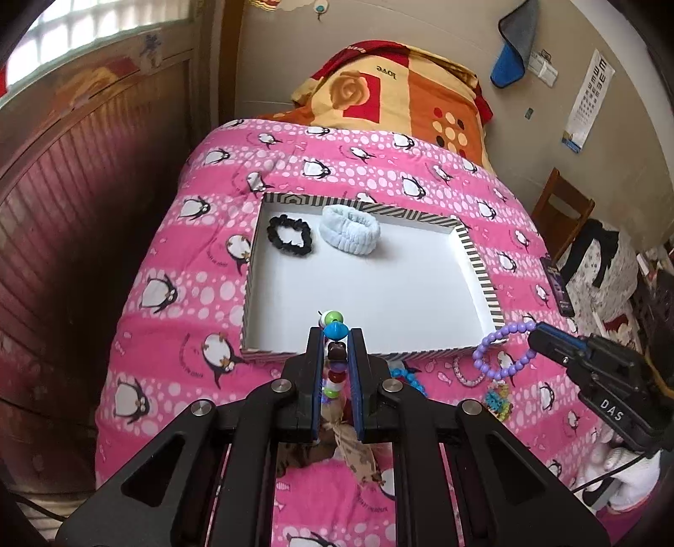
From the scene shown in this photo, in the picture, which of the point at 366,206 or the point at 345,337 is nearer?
the point at 345,337

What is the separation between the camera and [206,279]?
11.11 inches

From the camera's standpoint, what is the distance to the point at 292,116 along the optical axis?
578 millimetres

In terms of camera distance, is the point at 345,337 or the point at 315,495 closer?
the point at 345,337

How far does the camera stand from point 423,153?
52.1 cm

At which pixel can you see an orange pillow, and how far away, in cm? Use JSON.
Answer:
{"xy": [400, 93], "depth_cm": 53.4}

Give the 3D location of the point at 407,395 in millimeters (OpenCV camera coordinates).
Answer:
(23, 38, 73)

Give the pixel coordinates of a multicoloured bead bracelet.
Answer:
(335, 324)

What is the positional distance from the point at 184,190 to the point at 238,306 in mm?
227

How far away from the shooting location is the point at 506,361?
30.8 cm

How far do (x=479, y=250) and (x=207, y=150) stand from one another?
0.551 m

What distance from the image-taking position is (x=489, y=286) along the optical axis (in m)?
0.332

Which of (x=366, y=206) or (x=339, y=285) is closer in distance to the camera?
(x=339, y=285)

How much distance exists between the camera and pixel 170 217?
0.321 metres

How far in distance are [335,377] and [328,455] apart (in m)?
0.126

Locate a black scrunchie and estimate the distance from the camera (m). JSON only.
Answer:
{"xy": [290, 234], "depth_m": 0.351}

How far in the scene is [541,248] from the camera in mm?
507

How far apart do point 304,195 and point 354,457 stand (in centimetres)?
32.3

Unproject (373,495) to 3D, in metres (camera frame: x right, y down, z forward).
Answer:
(0.039, 0.220, 0.188)

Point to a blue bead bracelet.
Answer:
[407, 377]

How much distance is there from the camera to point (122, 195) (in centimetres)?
33.9

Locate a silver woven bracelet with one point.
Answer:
[468, 377]

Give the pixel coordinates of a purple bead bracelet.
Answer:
(499, 349)
